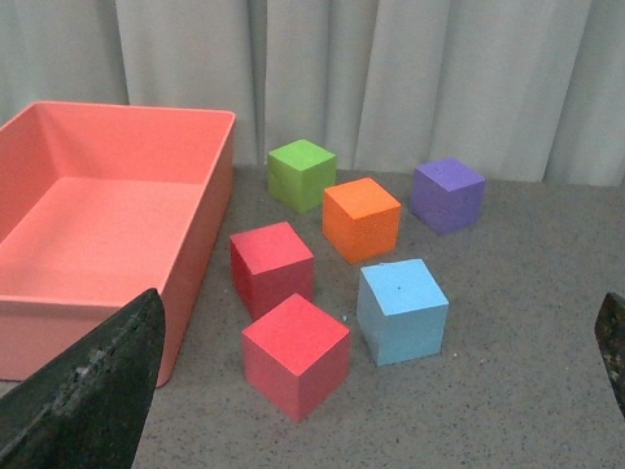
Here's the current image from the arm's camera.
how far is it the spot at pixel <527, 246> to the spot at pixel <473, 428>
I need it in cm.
26.7
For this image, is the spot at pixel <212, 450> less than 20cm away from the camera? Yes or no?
No
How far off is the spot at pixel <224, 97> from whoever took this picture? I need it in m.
0.670
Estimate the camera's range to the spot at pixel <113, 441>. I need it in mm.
83
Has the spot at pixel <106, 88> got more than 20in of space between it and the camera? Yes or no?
Yes
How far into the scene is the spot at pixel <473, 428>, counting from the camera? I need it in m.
0.397
